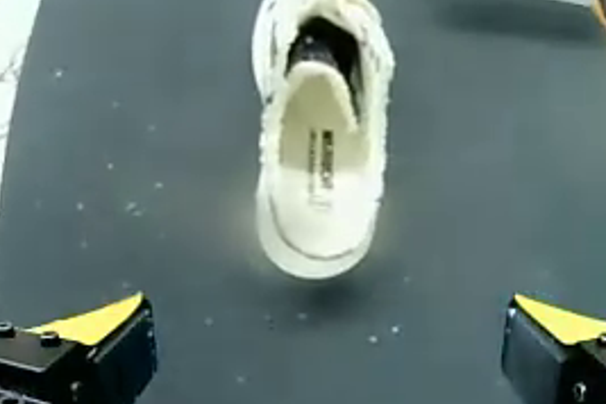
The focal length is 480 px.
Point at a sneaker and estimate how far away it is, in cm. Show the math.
Location: (323, 64)
Edges: (262, 123), (386, 123)
Size in pixels = 386 − 262 = 124 px
Real size ≈ 7.9 cm
Distance = focal length × real size / size in pixels = 480 × 7.9 / 124 = 30.6 cm
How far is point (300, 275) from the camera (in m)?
0.30
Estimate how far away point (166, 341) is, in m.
0.26
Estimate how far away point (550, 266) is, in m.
0.35
